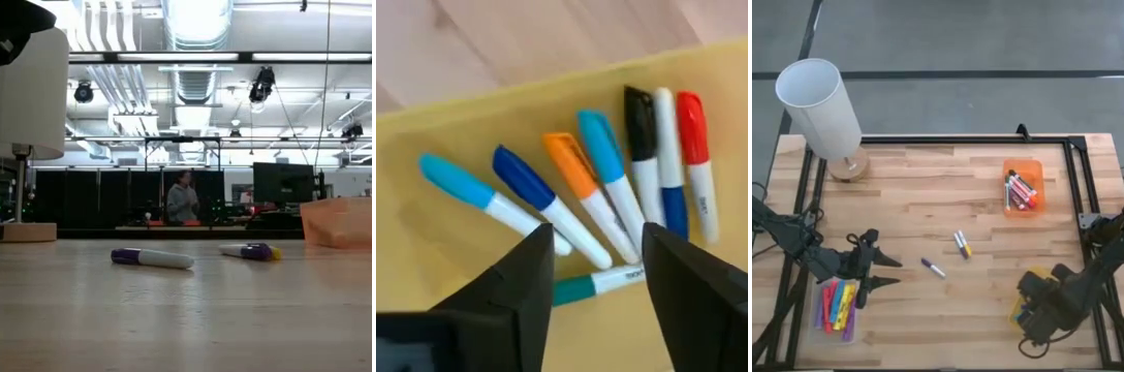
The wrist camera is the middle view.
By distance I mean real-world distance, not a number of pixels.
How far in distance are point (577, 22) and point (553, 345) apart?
0.180 metres

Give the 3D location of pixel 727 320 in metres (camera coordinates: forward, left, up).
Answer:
(0.060, -0.030, -0.024)

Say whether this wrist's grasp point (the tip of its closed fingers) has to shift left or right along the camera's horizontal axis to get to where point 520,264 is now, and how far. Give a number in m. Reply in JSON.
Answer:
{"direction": "left", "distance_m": 0.023}

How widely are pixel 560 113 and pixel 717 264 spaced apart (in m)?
0.119

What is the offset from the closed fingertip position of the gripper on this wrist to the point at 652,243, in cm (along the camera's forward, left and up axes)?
(-1.3, -1.2, 0.2)

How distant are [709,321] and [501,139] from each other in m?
0.134

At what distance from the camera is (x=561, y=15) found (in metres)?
0.162

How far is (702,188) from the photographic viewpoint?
0.180 m

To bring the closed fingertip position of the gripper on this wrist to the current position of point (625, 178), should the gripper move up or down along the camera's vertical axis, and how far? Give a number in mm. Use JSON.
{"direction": "up", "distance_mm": 22}

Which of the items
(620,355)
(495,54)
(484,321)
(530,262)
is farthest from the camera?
(620,355)

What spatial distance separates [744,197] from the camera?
0.198 metres

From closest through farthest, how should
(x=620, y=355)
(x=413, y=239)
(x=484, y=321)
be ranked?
(x=484, y=321) → (x=413, y=239) → (x=620, y=355)

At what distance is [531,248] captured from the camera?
8.5 cm

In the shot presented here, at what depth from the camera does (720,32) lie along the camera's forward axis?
0.171 m

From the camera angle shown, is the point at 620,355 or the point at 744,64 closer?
the point at 744,64

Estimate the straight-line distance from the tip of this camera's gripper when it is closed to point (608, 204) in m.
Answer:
0.070

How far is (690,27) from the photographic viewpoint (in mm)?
169

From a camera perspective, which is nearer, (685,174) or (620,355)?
(685,174)

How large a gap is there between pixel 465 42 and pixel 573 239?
0.111m

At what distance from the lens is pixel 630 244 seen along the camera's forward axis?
18.4 cm

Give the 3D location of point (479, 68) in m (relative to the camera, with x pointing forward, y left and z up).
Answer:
(0.165, 0.040, 0.057)

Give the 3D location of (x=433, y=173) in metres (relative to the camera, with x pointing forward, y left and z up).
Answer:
(0.163, 0.061, 0.006)

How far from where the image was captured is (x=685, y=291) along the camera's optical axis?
7.6cm

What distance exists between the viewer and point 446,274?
192mm

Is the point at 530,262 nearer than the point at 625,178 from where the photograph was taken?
Yes

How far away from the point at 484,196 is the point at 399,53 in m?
0.078

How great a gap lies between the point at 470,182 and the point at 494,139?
2.6 centimetres
